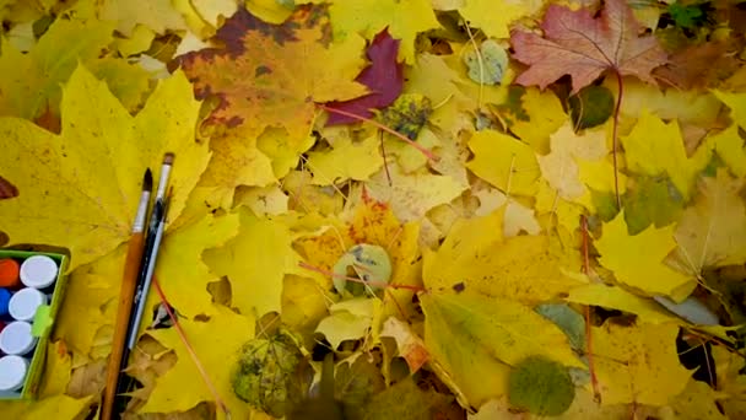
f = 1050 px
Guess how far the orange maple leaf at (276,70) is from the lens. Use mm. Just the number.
875
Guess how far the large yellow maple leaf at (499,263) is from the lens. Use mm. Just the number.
827
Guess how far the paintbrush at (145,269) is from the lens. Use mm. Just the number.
827
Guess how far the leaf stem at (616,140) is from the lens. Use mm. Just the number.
898
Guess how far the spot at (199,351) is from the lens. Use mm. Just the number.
815
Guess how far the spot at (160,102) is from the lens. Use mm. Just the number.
832
